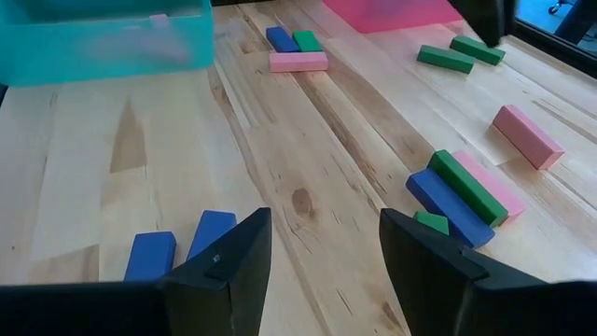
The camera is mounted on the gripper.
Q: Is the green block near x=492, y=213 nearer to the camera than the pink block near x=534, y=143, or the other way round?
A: The green block.
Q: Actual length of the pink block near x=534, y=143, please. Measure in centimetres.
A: 7.6 centimetres.
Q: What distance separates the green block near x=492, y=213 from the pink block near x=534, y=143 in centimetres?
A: 12.3 centimetres.
